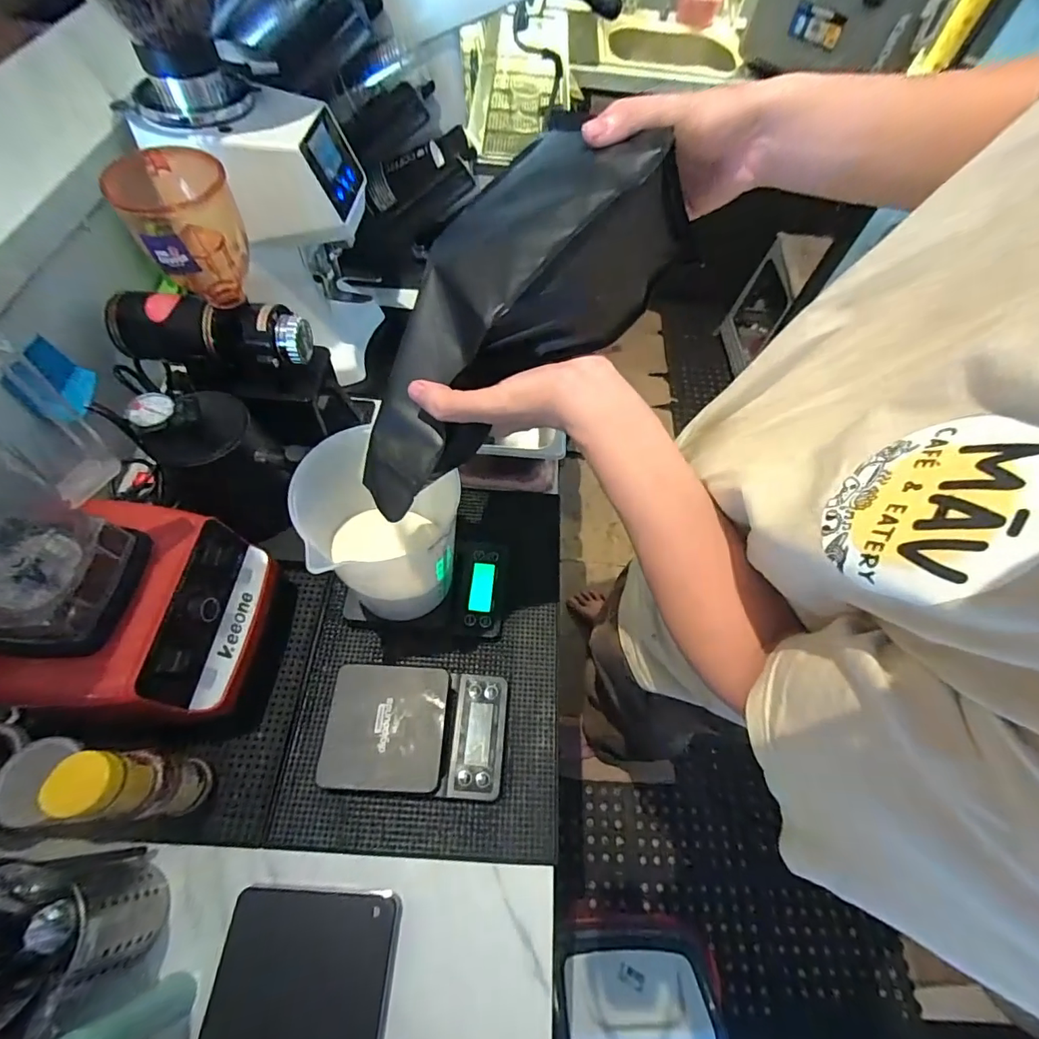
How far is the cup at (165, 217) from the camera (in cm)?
50.1
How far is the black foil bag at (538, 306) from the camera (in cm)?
36.3
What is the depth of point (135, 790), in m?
0.417
